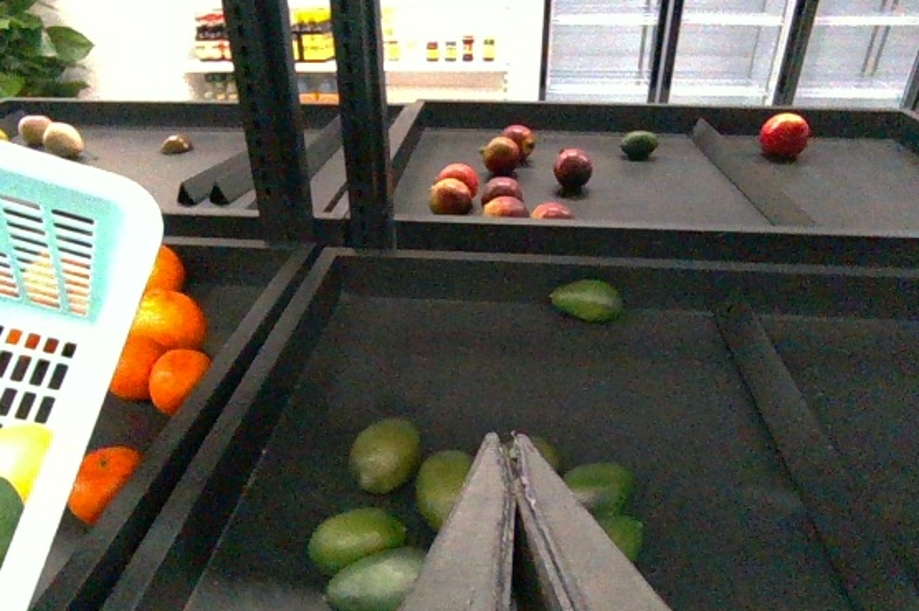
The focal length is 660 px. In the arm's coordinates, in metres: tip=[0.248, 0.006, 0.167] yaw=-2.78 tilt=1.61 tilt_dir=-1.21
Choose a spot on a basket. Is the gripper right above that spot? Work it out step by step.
Basket: at (30, 243)
Spot straight below the gripper: (488, 452)
Error right in the image: about -0.282 m
Error up in the image: about 0.322 m
Image right, in the arm's axes = (cos(yaw), sin(yaw)) = (cos(-2.78), sin(-2.78)) = (-0.935, -0.354)
Image up, in the arm's axes = (-sin(yaw), cos(yaw)) = (0.354, -0.935)
Move = error right * image right + error up * image up = -0.282 * (-0.935, -0.354) + 0.322 * (0.354, -0.935) = (0.378, -0.201) m
New position = tip + move = (0.248, 0.006) + (0.378, -0.201) = (0.626, -0.195) m
Distance to move = sqrt(0.378^2 + (-0.201)^2) = 0.428 m
Lined up (within 0.02 m)? 0.428 >= 0.02, so no
